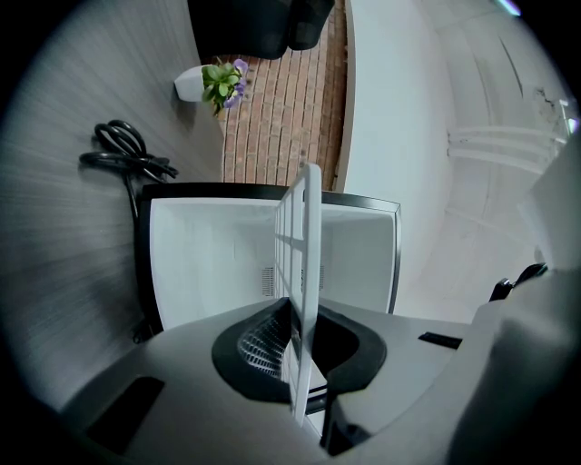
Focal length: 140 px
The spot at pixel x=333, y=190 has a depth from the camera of 80.9 cm.
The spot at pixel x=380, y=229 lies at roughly 25.8 cm from the camera.
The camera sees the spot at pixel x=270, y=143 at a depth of 64.1 cm.
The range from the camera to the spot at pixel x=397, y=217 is 23.8 cm.
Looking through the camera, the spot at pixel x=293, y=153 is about 69.6 cm away.
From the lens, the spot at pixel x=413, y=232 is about 98.6 cm away.
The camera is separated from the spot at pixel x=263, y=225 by 37.8 cm.
